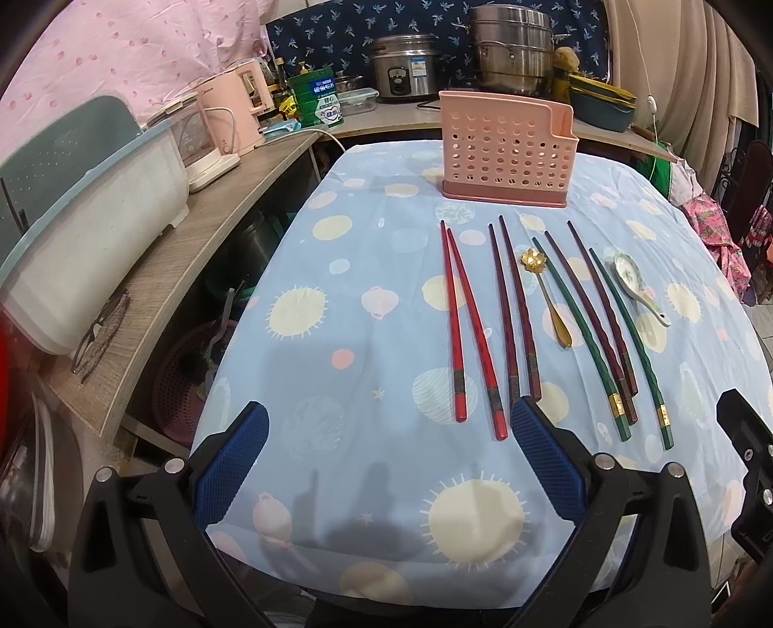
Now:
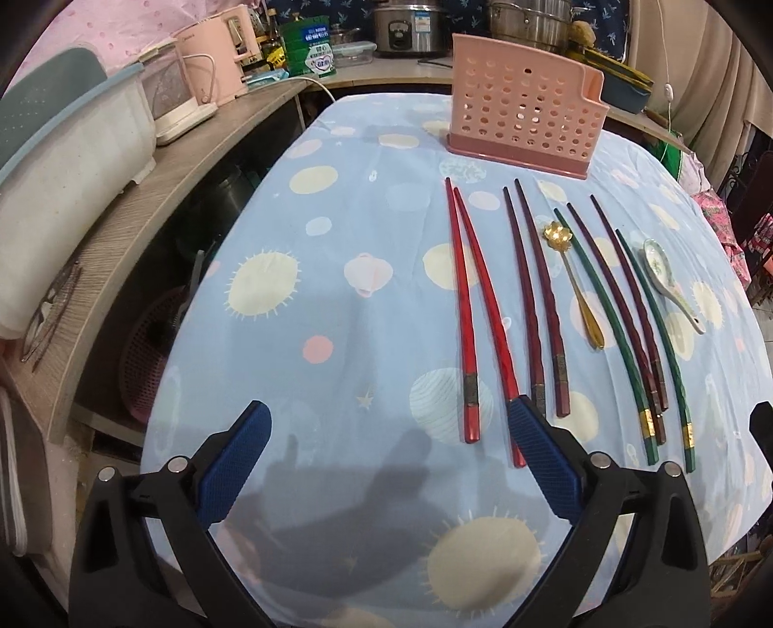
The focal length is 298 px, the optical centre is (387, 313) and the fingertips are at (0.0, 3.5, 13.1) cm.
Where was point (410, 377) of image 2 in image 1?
[412, 376]
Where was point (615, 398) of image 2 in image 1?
[584, 386]
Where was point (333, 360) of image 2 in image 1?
[354, 366]
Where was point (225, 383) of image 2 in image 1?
[267, 388]
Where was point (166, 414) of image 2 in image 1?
[215, 416]
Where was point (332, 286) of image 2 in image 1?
[351, 312]
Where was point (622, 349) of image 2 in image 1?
[590, 347]
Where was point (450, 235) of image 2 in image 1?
[443, 267]
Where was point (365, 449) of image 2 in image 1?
[377, 430]
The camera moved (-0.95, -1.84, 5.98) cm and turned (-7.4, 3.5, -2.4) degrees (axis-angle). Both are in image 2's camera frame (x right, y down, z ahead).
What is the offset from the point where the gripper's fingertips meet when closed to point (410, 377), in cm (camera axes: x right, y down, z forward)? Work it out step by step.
In image 1: (412, 376)
Lens distortion: small
Without the rotation = (412, 376) rotated by (7.4, -3.5, 2.4) degrees = (392, 337)
Parallax in y = 337 - 377 = -40 px
Pixels from centre = 337 - 313 = 24 px
Depth = (focal length × move down - pixels from centre × move ahead) / parallax = (298 × (-1.84) - 24 × 5.98) / (-40) = (-548.32 - 143.52) / (-40) = -691.84 / (-40) = 17.3 cm
Right of the camera = (x - centre x) × depth / focal length = (410 - 387) × 17.3 / 298 = 1.3 cm
Down from the camera = (y - centre y) × depth / focal length = (377 - 313) × 17.3 / 298 = 3.7 cm
Offset = (right, down, depth) - fingertips = (1.3, 3.7, 17.3) - (0.0, 3.5, 13.1) = (1.3, 0.2, 4.2) cm
Would the fingertips close on that exact spot? no
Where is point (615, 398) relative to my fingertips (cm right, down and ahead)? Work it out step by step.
In image 1: (584, 386)
Lens distortion: too large to triangulate
Estimated depth ≈ 14.9 cm
Right of the camera ≈ 15.2 cm
Down from the camera ≈ 5.7 cm
Offset = (right, down, depth) - fingertips = (15.2, 5.7, 14.9) - (0.0, 3.5, 13.1) = (15.2, 2.2, 1.8) cm
Would the fingertips close on that exact spot? no
